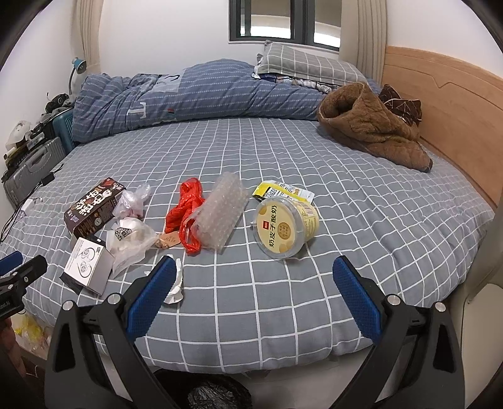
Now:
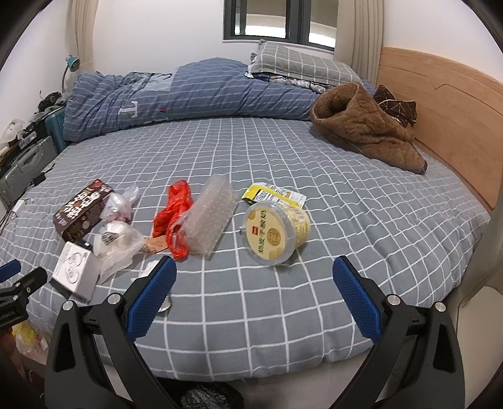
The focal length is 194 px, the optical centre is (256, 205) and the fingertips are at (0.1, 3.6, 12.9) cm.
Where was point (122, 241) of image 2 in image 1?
[135, 237]
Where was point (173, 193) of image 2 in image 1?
[184, 191]
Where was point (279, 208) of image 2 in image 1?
[289, 203]
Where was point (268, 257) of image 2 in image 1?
[279, 250]
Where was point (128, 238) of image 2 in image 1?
[140, 234]
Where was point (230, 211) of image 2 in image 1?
[241, 208]
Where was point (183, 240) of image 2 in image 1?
[196, 235]
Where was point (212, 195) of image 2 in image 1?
[223, 191]
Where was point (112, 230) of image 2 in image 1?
[125, 226]
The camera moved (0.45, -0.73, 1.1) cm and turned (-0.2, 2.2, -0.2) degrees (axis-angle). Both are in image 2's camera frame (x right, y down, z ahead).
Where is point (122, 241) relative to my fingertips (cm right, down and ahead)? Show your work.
Same point in image 1: (135, 237)
Lens distortion: too large to triangulate
Depth ≈ 25.1 cm
Right of the camera ≈ -21.1 cm
Down from the camera ≈ 5.8 cm
From the fingertips = (right, down, depth) − fingertips = (-21.1, 5.8, 25.1) − (0.1, 3.6, 12.9) = (-21.2, 2.2, 12.2) cm
Between the fingers? no
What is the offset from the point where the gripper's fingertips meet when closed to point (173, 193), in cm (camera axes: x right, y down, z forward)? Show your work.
Same point in image 1: (184, 191)
Lens distortion: small
Without the rotation = (184, 191) rotated by (0.2, -2.2, 0.2) degrees = (175, 190)
Shift in y = 190 − 193 = -3 px, too small to triangulate
Depth ≈ 33.6 cm
Right of the camera ≈ -15.4 cm
Down from the camera ≈ -2.1 cm
From the fingertips = (right, down, depth) − fingertips = (-15.4, -2.1, 33.6) − (0.1, 3.6, 12.9) = (-15.5, -5.7, 20.7) cm
Between the fingers? no
